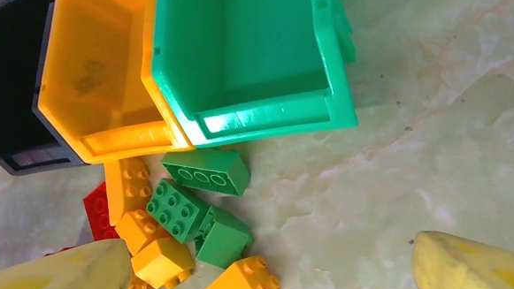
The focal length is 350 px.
Determine which of the yellow-orange bin at pixel x=95, y=99 and the orange brick at pixel x=245, y=286 is farther from the gripper's fingertips and name it.
[A] the orange brick
[B] the yellow-orange bin
[B] the yellow-orange bin
If the yellow-orange bin at pixel x=95, y=99 were picked up and set down at the green brick at pixel x=213, y=170, which way would it have moved across the image: left or right?
[A] left
[B] right
[B] right
Take the yellow-orange bin at pixel x=95, y=99 as the reference point: in the frame, is the green brick at pixel x=213, y=170 up or down from it?
[A] up
[B] down
[B] down
